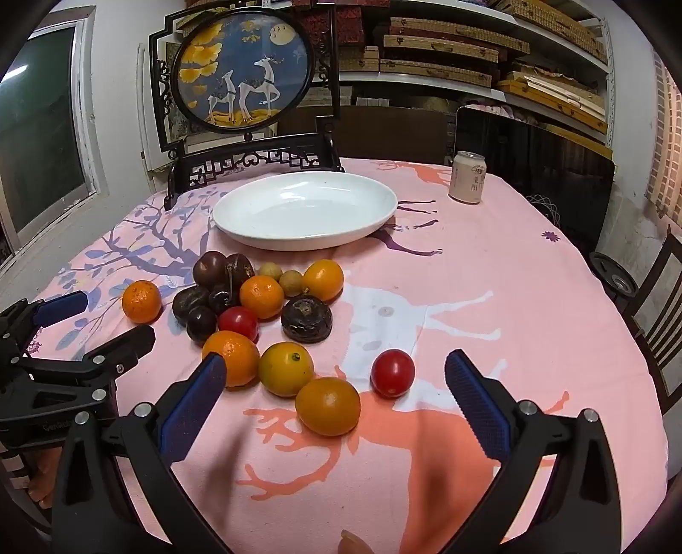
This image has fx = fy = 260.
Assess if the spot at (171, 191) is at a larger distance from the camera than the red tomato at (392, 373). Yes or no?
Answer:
yes
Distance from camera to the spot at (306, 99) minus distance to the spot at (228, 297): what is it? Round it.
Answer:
87 cm
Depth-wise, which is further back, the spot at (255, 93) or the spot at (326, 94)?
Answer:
the spot at (326, 94)
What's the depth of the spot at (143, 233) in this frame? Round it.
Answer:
37 cm
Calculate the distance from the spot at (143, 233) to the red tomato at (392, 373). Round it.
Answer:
47 cm
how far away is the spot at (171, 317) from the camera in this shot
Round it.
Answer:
22 cm
